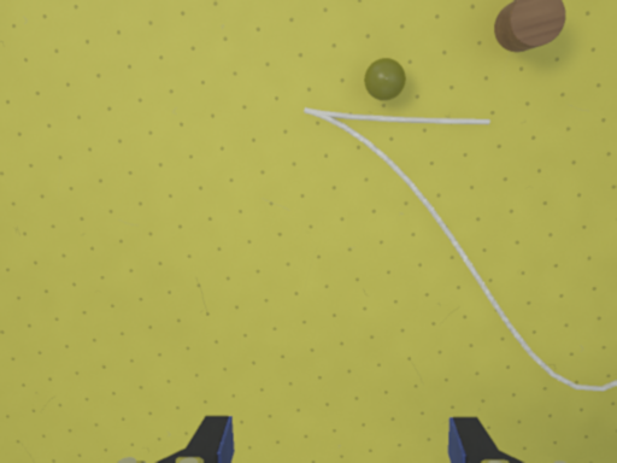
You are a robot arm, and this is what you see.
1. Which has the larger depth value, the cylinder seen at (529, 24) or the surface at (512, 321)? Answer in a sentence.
Comparing the cylinder seen at (529, 24) with the surface at (512, 321), the object at greater depth is the surface at (512, 321).
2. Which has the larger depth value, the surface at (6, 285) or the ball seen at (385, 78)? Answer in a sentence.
Comparing the surface at (6, 285) with the ball seen at (385, 78), the object at greater depth is the surface at (6, 285).
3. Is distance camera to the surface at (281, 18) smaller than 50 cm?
yes
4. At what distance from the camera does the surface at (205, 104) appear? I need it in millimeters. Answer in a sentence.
The distance between the lens and the surface at (205, 104) is 355 mm.
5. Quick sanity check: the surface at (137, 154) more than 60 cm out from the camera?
no
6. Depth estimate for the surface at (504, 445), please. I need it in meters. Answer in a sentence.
Measured from the camera, the surface at (504, 445) is 0.395 m away.
